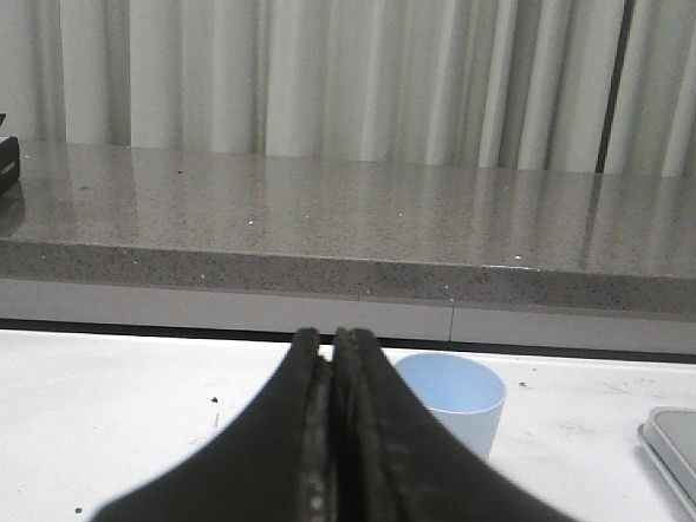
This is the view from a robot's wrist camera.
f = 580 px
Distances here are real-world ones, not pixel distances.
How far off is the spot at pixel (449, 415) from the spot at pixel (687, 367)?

38.0 cm.

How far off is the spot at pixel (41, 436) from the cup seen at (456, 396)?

31.1 cm.

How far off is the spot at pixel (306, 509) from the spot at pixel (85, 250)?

58.1 cm.

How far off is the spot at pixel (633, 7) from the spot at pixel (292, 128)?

69.4 cm.

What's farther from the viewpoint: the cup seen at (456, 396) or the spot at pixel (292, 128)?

The spot at pixel (292, 128).

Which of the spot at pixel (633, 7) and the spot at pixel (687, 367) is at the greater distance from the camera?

The spot at pixel (633, 7).

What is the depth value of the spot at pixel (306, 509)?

6.5 cm.

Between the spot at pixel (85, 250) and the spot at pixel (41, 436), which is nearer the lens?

The spot at pixel (41, 436).

